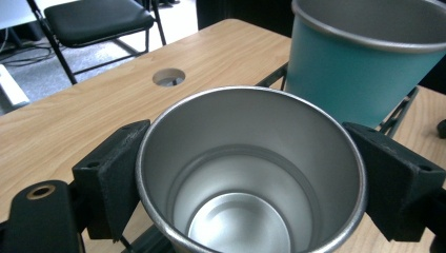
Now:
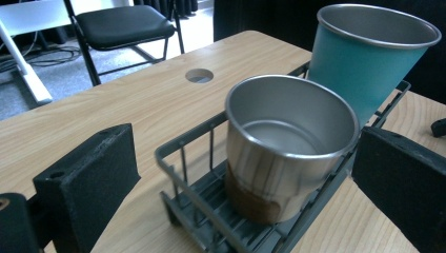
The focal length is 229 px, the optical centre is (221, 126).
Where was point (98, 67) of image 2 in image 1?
[78, 65]
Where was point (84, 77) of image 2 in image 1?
[63, 76]
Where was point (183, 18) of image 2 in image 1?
[166, 6]
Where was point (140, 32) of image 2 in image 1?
[115, 25]
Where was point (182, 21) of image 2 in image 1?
[163, 10]
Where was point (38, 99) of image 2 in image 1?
[13, 103]
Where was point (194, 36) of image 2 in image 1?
[176, 25]
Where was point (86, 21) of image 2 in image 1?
[56, 15]
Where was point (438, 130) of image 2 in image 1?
[444, 130]
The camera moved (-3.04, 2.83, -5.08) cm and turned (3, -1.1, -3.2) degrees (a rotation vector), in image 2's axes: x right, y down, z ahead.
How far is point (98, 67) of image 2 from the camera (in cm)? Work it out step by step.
Same point in image 1: (78, 65)
Lens distortion: small
Without the rotation = (78, 65) rotated by (-3, 1.1, 3.2) degrees = (89, 71)
Parallax in x = 89 - 98 = -9 px, too small to triangulate
Depth ~ 150.8 cm
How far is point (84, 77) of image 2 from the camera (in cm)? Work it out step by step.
Same point in image 1: (63, 76)
Lens distortion: small
Without the rotation = (63, 76) rotated by (-3, 1.1, 3.2) degrees = (74, 81)
Parallax in x = 74 - 84 = -10 px
Pixels from centre = 74 - 221 = -147 px
Depth = (focal length * move right - pixels from centre * move ahead) / parallax = (229 * (-3.04) - (-147) * (-5.08)) / (-10) = (-696.16 - 746.76) / (-10) = -1442.92 / (-10) = 144.3 cm
